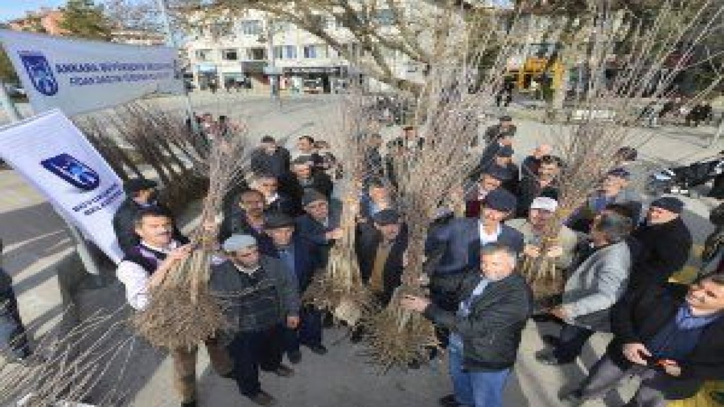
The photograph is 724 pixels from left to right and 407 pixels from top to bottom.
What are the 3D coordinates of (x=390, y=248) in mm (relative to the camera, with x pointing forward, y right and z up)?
(3238, 206, -324)

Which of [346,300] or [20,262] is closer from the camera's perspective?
[346,300]

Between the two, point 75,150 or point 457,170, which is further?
point 75,150

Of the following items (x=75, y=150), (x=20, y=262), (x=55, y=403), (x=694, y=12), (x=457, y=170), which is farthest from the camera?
(x=694, y=12)

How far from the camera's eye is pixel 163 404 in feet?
10.3

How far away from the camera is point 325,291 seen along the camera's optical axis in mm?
3338

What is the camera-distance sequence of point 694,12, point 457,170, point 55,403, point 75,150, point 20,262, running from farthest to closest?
1. point 694,12
2. point 20,262
3. point 75,150
4. point 457,170
5. point 55,403

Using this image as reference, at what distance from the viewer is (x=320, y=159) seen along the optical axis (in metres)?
5.66

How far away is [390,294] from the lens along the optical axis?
11.3 ft

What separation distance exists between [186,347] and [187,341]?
0.72 ft

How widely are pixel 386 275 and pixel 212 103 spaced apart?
2434 cm

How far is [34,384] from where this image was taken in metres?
1.45

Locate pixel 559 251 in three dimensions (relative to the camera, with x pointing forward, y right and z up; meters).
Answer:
(3.49, 1.53, -0.38)

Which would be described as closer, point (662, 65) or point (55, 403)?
point (55, 403)

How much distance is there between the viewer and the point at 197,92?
3609 cm

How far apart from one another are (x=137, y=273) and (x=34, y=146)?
152 cm

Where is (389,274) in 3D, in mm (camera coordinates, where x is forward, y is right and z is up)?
(3344, 204, -528)

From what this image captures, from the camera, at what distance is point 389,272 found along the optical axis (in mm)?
3338

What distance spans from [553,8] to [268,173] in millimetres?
8093

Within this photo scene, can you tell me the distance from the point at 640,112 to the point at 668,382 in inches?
68.7

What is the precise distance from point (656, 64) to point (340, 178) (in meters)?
2.34

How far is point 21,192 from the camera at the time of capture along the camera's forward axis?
7727 mm

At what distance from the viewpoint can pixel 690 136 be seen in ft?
45.0
